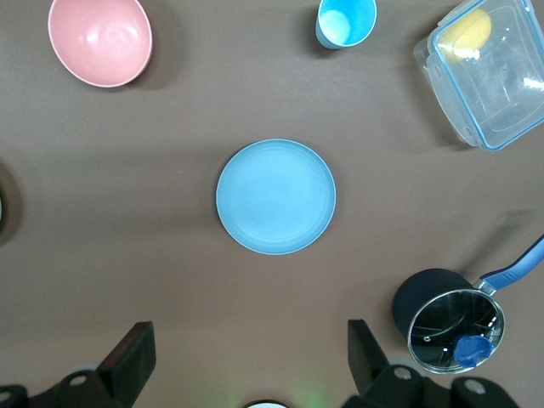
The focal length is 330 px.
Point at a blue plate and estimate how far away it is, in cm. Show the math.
Location: (276, 191)
Edges: (216, 197), (335, 197)
Size in the image = 335 − 216 = 119 px
Physical size ≈ 20.3 cm
Depth = focal length × physical size / size in the image = 330 × 20.3 / 119 = 56.3 cm
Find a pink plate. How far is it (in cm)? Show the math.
Location: (100, 38)
Edges: (52, 43), (151, 43)
Size in the image = 151 − 52 = 99 px
Physical size ≈ 13.1 cm
Depth = focal length × physical size / size in the image = 330 × 13.1 / 99 = 43.7 cm
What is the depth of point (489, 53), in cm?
47.4
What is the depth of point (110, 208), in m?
0.56
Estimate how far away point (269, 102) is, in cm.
53.0
